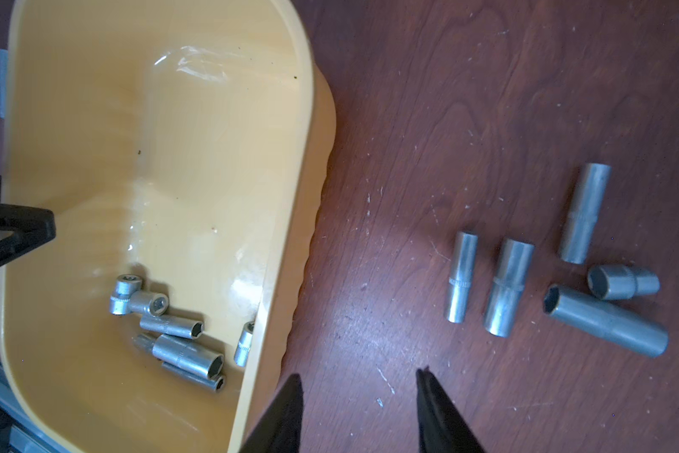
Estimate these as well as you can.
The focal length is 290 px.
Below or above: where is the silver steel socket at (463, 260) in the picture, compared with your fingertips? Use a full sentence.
In the picture, the silver steel socket at (463, 260) is above the fingertips.
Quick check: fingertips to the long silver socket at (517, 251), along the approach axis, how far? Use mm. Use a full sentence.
The along-axis distance from the fingertips to the long silver socket at (517, 251) works out to 60 mm.
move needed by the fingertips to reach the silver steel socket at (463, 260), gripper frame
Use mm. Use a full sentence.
Your fingertips get to the silver steel socket at (463, 260) if you move the hand 50 mm to the right, 7 mm up and 66 mm forward.
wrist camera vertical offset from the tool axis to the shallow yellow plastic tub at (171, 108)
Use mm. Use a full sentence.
The up/down offset of the shallow yellow plastic tub at (171, 108) from the tool axis, in the gripper frame, is 70 mm up.
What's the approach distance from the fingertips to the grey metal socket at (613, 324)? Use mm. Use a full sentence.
In the pointing direction, the distance still to close between the jaws and the grey metal socket at (613, 324) is 39 mm.
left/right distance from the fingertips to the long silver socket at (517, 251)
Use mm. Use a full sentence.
With respect to the gripper tips, the lateral displacement of the long silver socket at (517, 251) is 74 mm to the right.
